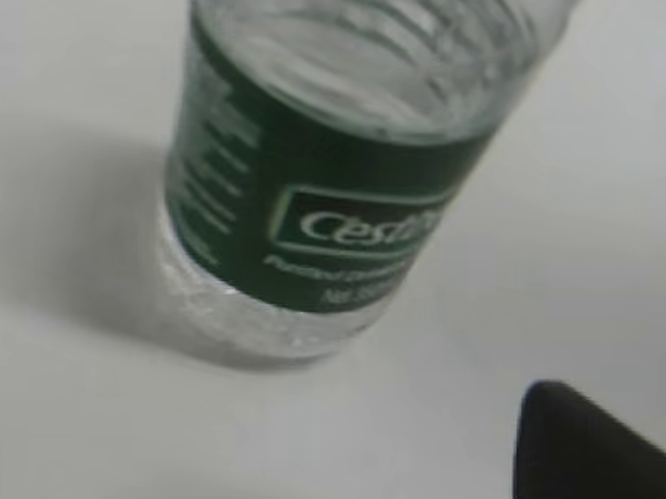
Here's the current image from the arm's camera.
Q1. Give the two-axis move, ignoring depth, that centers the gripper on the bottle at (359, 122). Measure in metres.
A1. Slide 0.015 metres to the right and 0.046 metres up.

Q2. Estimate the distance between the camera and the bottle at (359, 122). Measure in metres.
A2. 0.115 metres or so.

